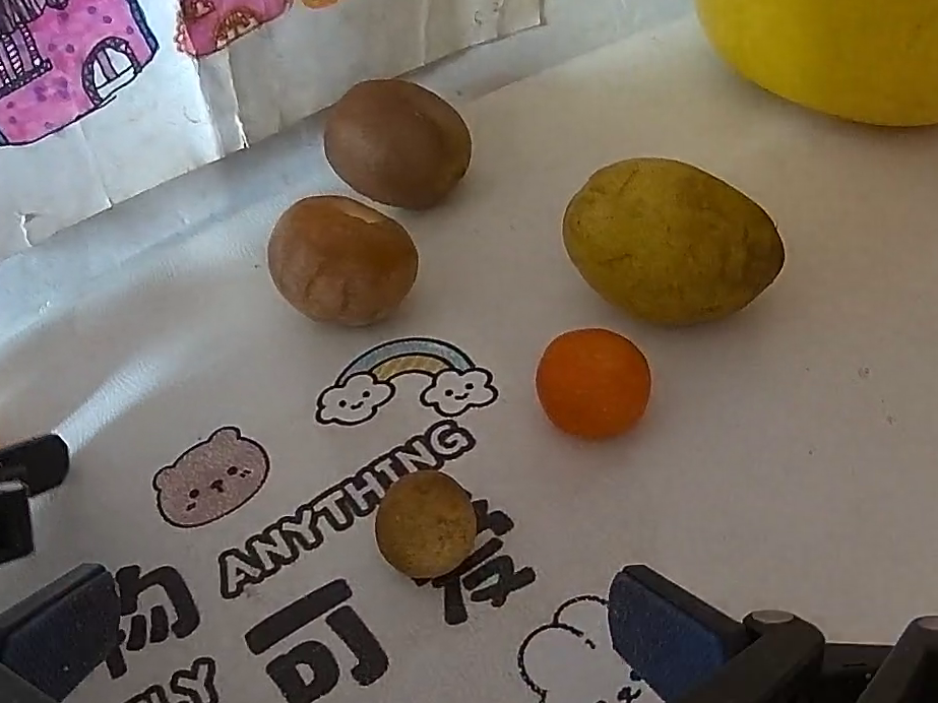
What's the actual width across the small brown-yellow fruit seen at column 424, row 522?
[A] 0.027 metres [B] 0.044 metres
A
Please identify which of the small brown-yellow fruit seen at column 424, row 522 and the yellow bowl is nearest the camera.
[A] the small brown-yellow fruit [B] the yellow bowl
A
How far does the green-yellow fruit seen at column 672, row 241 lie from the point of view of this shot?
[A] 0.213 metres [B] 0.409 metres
A
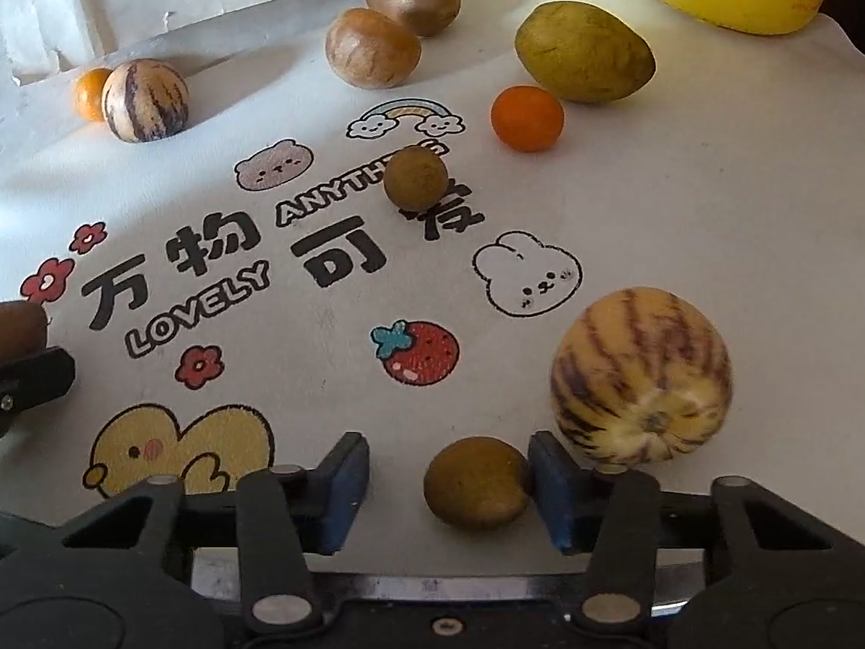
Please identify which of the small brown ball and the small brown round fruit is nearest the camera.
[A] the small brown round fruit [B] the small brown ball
A
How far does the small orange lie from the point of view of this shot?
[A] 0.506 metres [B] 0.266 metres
B
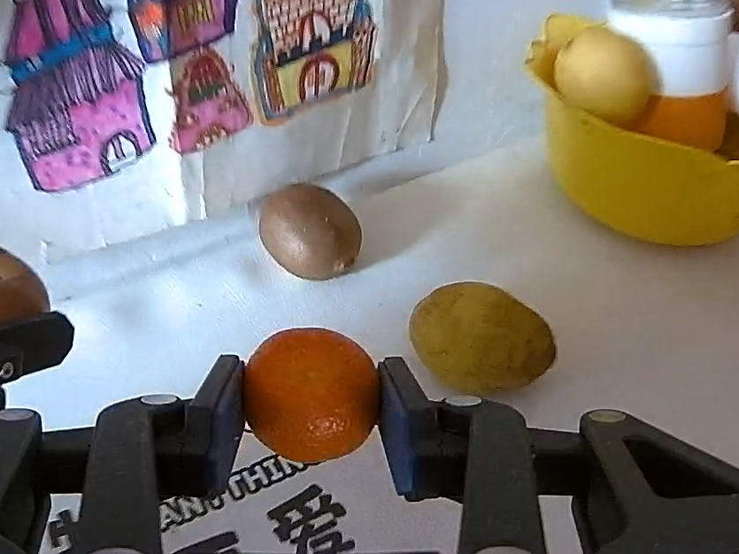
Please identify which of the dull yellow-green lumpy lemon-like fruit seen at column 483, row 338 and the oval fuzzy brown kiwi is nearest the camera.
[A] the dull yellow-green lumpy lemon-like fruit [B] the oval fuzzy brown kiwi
A
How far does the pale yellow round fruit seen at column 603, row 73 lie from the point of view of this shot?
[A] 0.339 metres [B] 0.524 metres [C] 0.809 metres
A
